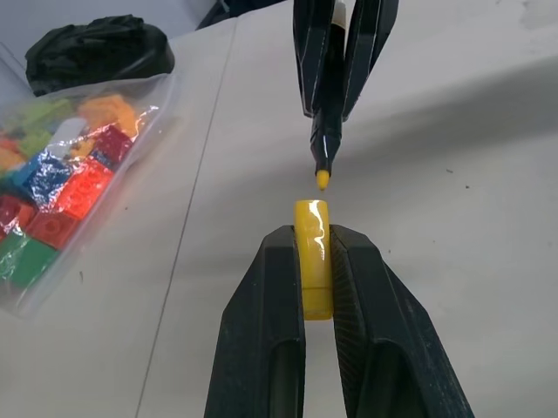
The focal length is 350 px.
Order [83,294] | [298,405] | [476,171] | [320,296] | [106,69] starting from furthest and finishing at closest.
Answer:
[106,69] → [83,294] → [476,171] → [320,296] → [298,405]

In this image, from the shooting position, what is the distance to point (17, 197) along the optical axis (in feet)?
1.013

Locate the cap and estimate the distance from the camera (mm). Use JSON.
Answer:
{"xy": [313, 253], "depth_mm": 92}

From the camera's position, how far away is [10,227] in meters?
0.296

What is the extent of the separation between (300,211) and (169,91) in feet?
1.241

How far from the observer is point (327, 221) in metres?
0.096

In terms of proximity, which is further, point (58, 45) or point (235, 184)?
point (58, 45)

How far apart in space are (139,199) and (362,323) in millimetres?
313

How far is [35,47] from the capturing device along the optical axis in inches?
20.01

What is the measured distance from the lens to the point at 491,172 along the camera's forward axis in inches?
8.78

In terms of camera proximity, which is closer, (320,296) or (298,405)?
(298,405)

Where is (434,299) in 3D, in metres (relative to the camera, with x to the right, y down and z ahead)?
(0.084, 0.049, 0.185)

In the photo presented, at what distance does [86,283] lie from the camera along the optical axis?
285mm

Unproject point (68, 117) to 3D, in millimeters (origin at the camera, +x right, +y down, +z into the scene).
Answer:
(-239, -103, 383)

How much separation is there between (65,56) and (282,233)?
0.515 metres

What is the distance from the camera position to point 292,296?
0.218 feet

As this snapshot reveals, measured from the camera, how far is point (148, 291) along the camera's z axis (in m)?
0.259
